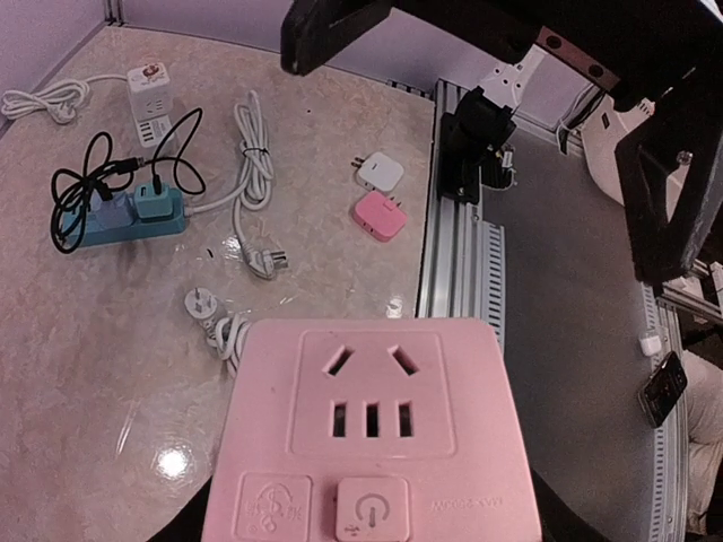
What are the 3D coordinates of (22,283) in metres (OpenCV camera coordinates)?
(-0.422, 0.015, 0.368)

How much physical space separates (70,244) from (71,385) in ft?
0.579

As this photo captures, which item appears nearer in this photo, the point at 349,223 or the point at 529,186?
the point at 349,223

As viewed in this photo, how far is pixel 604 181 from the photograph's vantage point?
706 millimetres

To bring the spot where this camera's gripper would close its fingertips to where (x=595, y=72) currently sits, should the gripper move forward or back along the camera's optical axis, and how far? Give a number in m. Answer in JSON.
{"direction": "forward", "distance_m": 0.029}

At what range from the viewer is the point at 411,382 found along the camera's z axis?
7.6 cm

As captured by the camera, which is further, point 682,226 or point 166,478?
point 166,478

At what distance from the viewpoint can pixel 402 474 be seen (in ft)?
0.201

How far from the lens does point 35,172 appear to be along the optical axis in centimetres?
43.1

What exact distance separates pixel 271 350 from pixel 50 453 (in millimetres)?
427

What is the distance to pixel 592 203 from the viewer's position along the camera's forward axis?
2.309 ft

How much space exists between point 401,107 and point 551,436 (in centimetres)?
58.3

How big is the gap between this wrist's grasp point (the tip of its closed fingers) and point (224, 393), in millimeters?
343

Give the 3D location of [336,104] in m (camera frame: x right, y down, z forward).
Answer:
(-0.045, -0.280, 0.629)

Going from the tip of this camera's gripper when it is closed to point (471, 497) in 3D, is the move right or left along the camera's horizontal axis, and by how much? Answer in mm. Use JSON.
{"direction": "right", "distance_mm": 17}

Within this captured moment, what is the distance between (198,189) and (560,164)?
67.5 cm

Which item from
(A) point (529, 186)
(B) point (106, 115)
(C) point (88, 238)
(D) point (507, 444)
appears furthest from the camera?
(A) point (529, 186)

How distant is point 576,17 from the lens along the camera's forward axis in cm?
10.3

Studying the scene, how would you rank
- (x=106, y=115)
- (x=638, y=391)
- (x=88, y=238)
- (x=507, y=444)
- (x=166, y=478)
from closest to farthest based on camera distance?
(x=507, y=444) < (x=166, y=478) < (x=88, y=238) < (x=106, y=115) < (x=638, y=391)

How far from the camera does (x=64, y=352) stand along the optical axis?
0.356 m

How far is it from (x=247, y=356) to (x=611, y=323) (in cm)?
67.2

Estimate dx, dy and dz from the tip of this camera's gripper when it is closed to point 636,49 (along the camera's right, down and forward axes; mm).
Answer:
(91, -126, 3)

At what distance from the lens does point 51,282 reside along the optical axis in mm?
382

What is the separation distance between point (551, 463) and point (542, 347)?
0.165 meters

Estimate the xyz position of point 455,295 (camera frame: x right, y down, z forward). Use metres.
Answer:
(0.124, 0.031, 0.521)

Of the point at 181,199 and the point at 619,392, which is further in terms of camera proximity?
the point at 619,392

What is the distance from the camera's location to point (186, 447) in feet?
1.173
